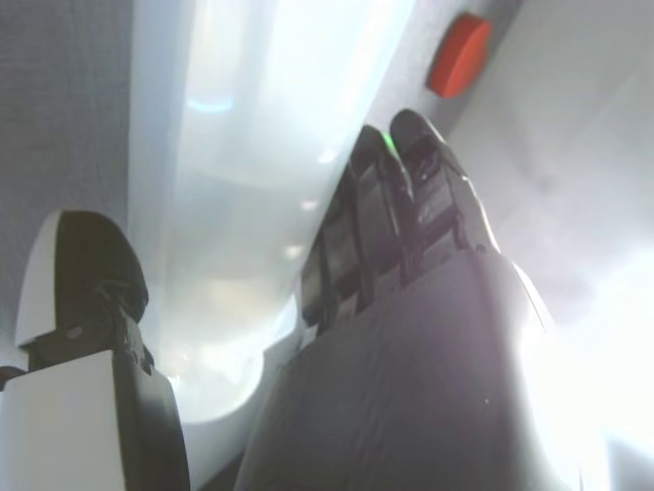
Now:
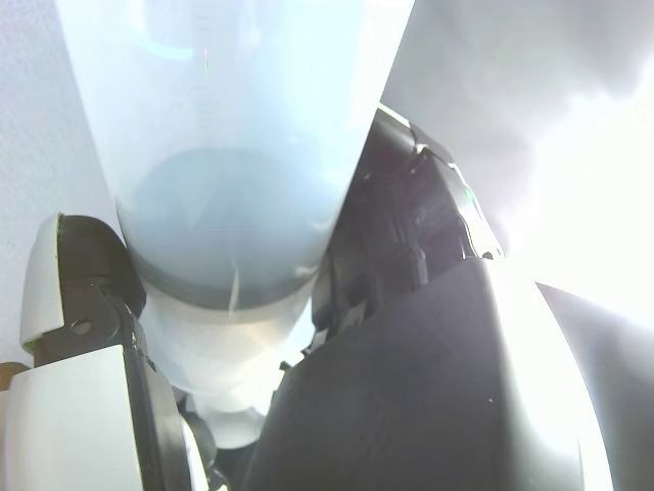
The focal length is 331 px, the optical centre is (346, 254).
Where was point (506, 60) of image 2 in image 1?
[576, 219]
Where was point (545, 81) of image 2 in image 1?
[608, 240]
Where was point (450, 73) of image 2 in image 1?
[524, 220]
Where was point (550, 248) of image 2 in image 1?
[595, 381]
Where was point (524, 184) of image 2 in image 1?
[579, 320]
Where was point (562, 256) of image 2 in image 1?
[606, 390]
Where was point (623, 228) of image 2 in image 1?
out of view
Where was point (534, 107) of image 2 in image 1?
[596, 259]
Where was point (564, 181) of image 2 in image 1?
[615, 323]
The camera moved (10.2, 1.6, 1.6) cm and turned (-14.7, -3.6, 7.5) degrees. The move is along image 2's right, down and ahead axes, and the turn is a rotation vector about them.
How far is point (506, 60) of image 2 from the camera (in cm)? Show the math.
Same point in image 1: (576, 219)
Lens distortion: small
With the camera's turn undone = (576, 219) rotated by (14.7, 3.6, -7.5) degrees = (615, 88)
Parallax in x = 615 - 506 = 109 px
Pixels from centre = 615 - 346 = 269 px
Depth = (focal length × move right - pixels from centre × move ahead) / parallax = (331 × 10.2 - 269 × 1.6) / 109 = (3376.2 - 430.4) / 109 = 2945.8 / 109 = 27.0 cm
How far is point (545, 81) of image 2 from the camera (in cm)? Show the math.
Same point in image 1: (608, 240)
Lens distortion: small
With the camera's turn undone = (608, 240) rotated by (14.7, 3.6, -7.5) degrees = (651, 108)
Parallax in x = 651 - 545 = 106 px
Pixels from centre = 651 - 346 = 305 px
Depth = (focal length × move right - pixels from centre × move ahead) / parallax = (331 × 10.2 - 305 × 1.6) / 106 = (3376.2 - 488) / 106 = 2888.2 / 106 = 27.2 cm
